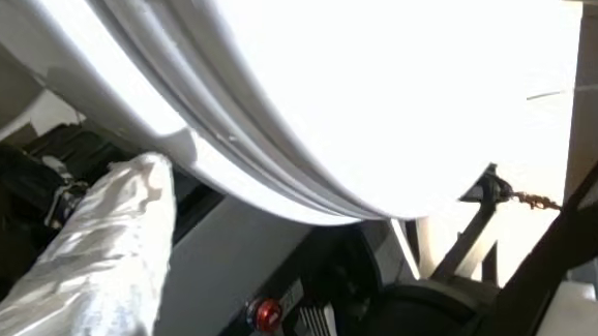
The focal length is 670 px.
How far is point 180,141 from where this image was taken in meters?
0.188

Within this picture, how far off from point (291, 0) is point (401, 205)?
0.104 metres

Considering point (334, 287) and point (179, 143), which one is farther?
point (334, 287)

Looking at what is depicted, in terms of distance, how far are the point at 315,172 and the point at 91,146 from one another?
1.288 ft

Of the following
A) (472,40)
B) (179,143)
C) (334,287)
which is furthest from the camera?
(334,287)

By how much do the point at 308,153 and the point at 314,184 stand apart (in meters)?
0.022

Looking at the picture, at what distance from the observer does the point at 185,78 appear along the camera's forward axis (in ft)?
0.540

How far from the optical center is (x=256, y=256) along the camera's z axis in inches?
19.66

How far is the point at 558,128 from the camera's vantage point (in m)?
1.314

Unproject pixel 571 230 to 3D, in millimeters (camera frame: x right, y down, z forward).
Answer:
(205, 47, 492)

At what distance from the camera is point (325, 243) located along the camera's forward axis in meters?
0.585

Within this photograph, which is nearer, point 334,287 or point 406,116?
point 406,116

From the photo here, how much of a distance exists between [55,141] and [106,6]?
0.436 meters

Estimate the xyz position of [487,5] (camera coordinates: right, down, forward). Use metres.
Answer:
(0.075, -0.064, 0.267)

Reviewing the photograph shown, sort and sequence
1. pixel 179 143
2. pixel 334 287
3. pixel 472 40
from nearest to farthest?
pixel 179 143 → pixel 472 40 → pixel 334 287

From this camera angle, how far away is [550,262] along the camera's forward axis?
46.7cm

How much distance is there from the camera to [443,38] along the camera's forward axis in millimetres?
242

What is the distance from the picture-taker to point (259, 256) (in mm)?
505

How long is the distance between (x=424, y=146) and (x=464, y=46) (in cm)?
4.2

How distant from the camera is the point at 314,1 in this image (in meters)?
0.174

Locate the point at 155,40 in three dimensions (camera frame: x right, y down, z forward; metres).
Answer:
(-0.032, -0.028, 0.155)

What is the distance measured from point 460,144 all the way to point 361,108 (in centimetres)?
8.9
